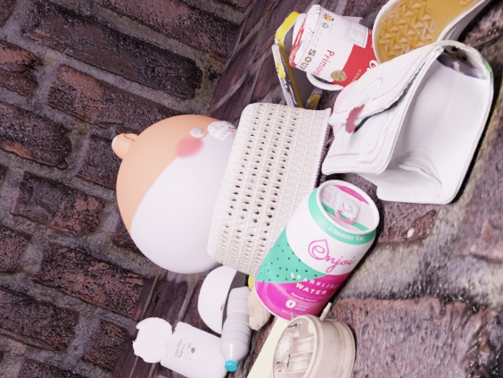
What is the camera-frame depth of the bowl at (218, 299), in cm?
131.8
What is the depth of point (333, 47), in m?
1.044
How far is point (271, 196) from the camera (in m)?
1.022
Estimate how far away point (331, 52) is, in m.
1.157
